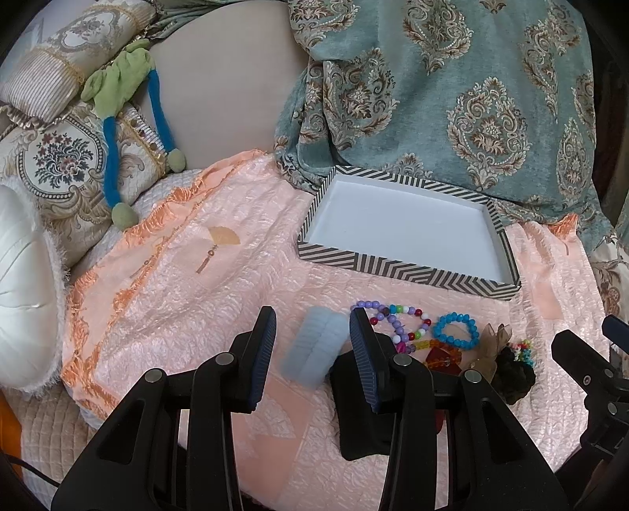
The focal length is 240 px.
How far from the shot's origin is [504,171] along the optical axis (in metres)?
0.38

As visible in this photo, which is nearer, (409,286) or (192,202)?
(409,286)

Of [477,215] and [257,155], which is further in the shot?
[257,155]

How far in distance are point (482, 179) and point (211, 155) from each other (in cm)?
71.3

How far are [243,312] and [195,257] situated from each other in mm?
156

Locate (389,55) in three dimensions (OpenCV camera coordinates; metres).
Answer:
(0.161, -0.415, 0.350)

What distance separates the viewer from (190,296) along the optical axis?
29.2 cm

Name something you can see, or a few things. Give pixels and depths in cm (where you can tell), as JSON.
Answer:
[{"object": "empty chevron-striped box", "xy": [397, 271], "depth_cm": 29.6}, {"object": "white pillow", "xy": [24, 307]}, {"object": "purple bead bracelet", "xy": [389, 320]}, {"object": "blue bead bracelet", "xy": [456, 330]}, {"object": "pale blue scrunchie", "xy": [315, 348], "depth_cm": 21.1}]

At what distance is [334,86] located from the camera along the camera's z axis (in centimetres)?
37.9

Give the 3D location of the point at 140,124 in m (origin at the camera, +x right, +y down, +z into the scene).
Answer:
(-0.518, -0.405, 0.515)

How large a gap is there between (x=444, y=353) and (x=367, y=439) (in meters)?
0.13

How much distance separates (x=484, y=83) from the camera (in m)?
0.32

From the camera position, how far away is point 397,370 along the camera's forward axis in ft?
0.23

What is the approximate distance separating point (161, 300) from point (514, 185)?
0.70 m

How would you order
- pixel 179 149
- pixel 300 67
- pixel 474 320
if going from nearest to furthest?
pixel 474 320, pixel 300 67, pixel 179 149

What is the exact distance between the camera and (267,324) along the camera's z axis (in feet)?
0.33

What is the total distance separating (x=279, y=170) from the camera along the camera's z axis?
0.49m

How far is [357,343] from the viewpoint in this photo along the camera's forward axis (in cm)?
9.9
